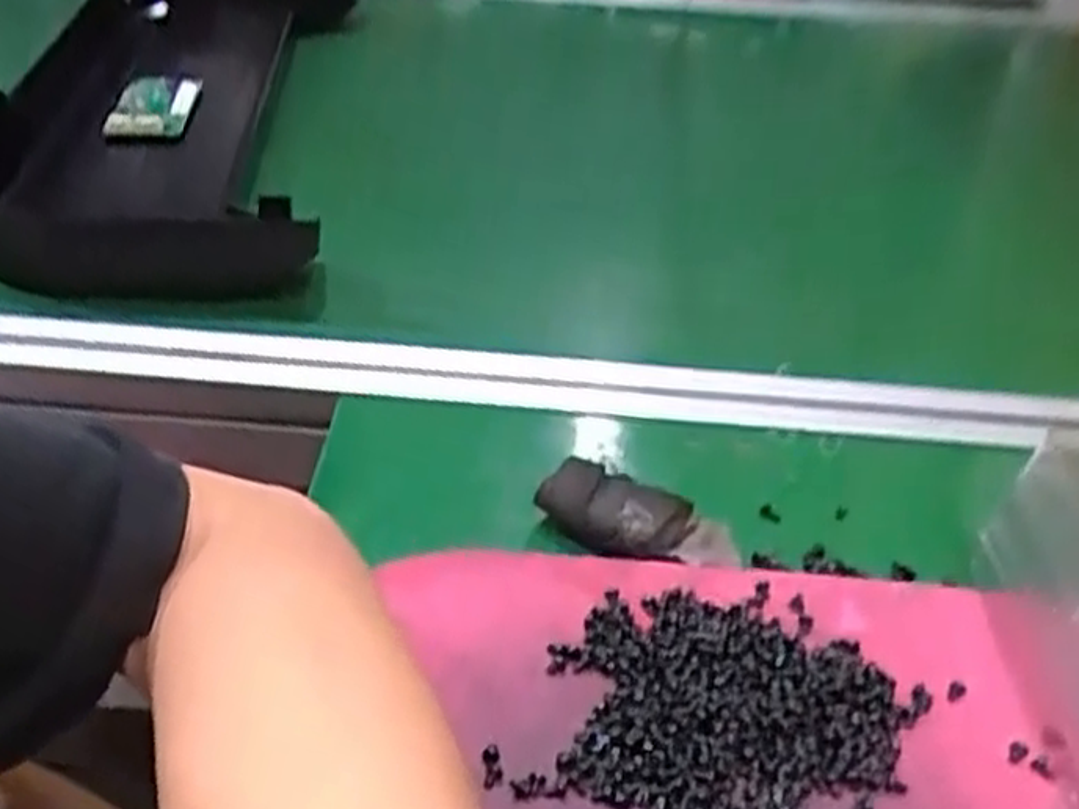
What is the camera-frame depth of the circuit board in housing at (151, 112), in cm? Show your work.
Edge pixels: (102, 136), (202, 81)
True size across the line of sight: about 7.6 cm
Size in the image = sqrt((202 - 102)^2 + (136 - 81)^2) = 114 px
Focal length: about 1120 px
Distance = focal length * true size / size in the image = 1120 * 7.6 / 114 = 74.7 cm
